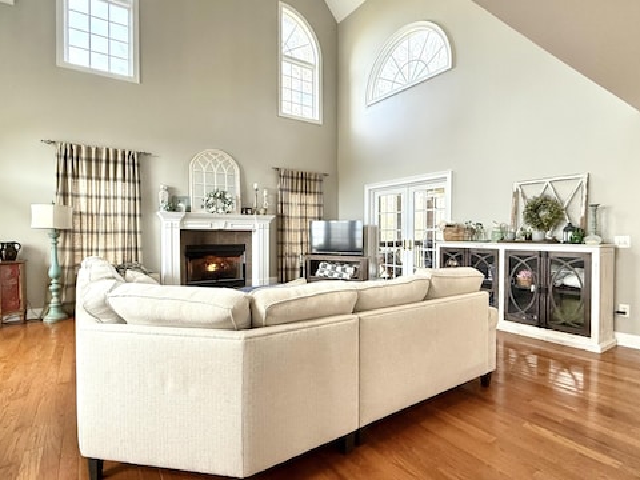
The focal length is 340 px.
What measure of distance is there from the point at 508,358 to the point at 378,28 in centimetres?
592

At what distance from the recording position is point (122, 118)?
5138mm

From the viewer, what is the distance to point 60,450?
1.74 metres

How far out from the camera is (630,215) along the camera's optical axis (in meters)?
3.39

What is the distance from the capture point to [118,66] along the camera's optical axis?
16.9 ft

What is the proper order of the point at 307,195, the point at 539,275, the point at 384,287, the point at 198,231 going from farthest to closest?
the point at 307,195 → the point at 198,231 → the point at 539,275 → the point at 384,287

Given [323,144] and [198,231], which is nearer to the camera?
[198,231]

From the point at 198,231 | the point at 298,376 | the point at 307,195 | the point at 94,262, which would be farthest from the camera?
the point at 307,195

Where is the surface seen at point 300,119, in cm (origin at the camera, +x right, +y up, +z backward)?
(-39, 242, -681)

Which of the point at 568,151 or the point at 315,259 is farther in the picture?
the point at 315,259

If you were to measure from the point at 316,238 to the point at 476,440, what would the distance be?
495cm

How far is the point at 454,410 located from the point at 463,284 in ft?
2.65

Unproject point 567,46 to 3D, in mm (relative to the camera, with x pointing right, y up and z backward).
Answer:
(1549, 1214, -2135)

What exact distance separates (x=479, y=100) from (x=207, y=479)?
5062 mm

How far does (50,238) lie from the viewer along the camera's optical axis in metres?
4.56

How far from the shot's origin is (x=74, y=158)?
187 inches

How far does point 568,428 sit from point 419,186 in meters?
4.16

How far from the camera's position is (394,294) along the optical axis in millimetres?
1982

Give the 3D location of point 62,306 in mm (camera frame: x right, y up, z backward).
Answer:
(-3493, -895, -4592)

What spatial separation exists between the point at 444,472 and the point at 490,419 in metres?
0.64

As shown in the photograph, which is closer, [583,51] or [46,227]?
[583,51]

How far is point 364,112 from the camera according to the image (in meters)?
6.59

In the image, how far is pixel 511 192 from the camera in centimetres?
430
